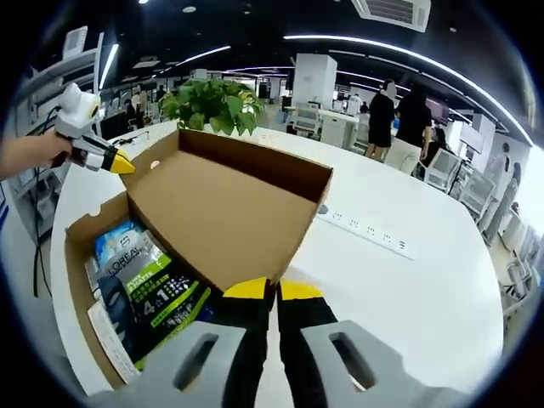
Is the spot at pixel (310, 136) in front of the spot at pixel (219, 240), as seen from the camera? no
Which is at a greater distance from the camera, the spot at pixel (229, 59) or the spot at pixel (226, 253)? the spot at pixel (229, 59)
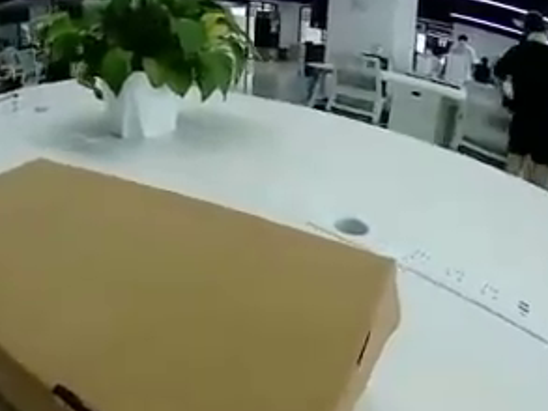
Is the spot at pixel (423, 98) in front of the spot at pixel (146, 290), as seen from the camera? no
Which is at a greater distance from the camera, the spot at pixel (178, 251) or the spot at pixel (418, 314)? the spot at pixel (418, 314)
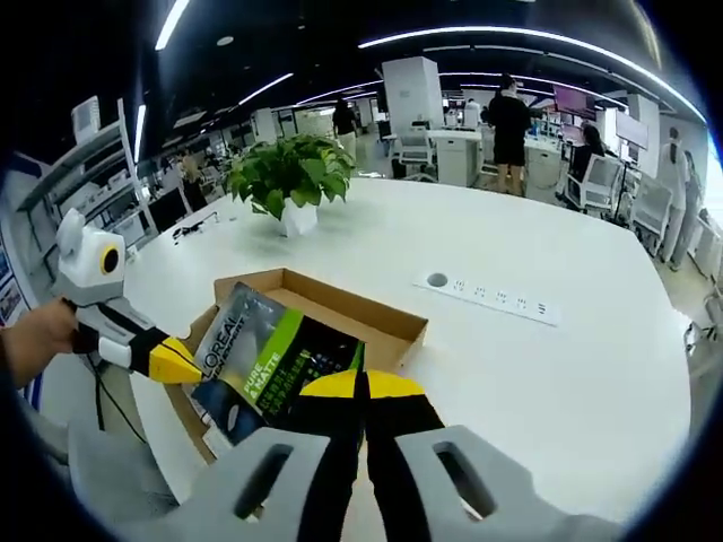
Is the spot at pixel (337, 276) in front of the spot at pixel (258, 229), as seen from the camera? yes
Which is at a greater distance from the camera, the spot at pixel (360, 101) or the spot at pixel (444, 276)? the spot at pixel (360, 101)
